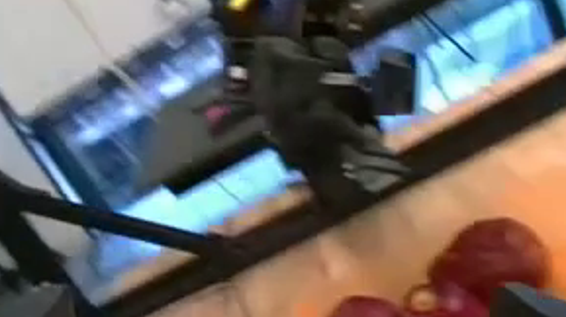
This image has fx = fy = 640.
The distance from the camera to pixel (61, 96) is 3383 mm.
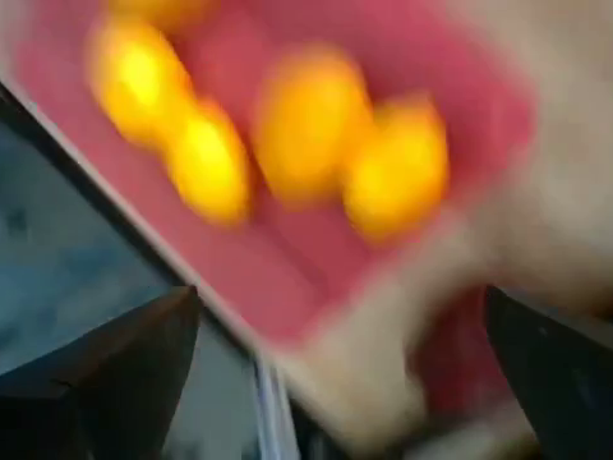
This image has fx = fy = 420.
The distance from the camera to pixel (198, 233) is 283 mm.
